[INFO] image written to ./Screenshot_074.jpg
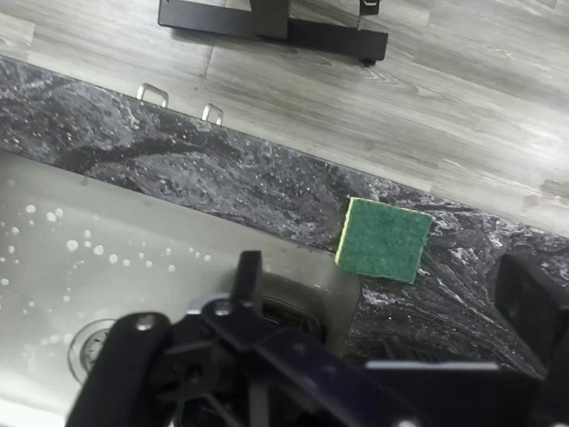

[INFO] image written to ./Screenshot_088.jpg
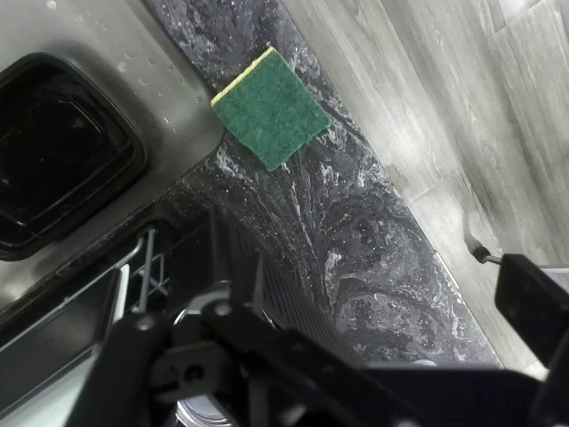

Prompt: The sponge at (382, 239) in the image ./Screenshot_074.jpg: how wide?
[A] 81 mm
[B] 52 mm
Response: A

